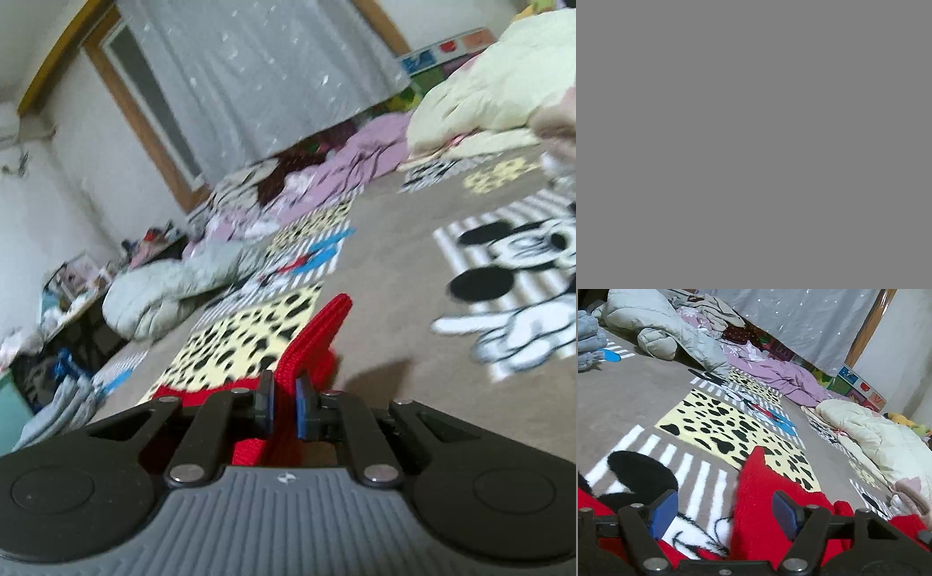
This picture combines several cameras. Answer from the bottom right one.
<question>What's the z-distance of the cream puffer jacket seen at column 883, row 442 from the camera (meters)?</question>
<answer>Somewhere near 0.947 meters.</answer>
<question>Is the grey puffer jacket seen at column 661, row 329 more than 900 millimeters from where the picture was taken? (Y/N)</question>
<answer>N.</answer>
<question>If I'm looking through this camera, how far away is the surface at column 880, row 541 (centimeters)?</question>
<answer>Depth: 6.6 centimeters.</answer>
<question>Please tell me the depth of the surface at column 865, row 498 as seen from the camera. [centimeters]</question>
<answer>Depth: 56.2 centimeters.</answer>
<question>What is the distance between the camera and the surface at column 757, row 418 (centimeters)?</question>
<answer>About 59.3 centimeters.</answer>
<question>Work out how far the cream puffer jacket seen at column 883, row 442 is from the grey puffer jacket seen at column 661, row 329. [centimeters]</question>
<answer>Just about 96.9 centimeters.</answer>
